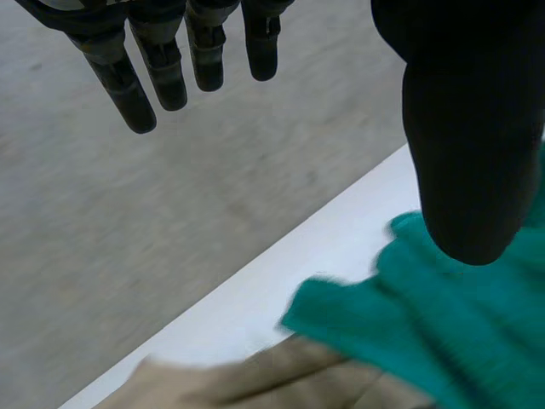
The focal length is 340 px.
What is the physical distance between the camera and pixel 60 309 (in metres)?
0.56

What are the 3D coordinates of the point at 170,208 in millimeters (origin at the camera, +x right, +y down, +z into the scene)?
(-193, 2, 630)

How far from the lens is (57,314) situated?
557 mm

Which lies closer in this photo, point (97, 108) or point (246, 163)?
point (97, 108)

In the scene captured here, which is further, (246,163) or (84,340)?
(246,163)

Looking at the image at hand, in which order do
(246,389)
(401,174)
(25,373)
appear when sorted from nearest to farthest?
(246,389) < (25,373) < (401,174)

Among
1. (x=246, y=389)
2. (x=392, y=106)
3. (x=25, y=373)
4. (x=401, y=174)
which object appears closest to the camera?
(x=246, y=389)

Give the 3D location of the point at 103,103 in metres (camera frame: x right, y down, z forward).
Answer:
(-0.296, -0.181, 0.579)

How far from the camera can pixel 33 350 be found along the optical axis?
0.54m

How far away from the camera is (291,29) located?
729 mm

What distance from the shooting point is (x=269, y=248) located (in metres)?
0.71

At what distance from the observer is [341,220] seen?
65.3cm

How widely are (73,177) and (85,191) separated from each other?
0.03 meters

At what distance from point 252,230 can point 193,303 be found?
18.5 cm

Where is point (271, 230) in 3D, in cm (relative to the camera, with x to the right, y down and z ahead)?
(-0.5, 4.9, 71.6)

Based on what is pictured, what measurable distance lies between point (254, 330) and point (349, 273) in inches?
6.79

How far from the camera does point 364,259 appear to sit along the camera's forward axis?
20.85 inches

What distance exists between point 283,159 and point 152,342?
44.2cm

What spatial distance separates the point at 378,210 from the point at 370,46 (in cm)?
45.6

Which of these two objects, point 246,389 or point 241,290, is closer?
point 246,389

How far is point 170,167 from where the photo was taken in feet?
2.06

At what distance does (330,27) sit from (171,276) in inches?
25.68

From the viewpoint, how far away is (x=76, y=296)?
56.7 centimetres
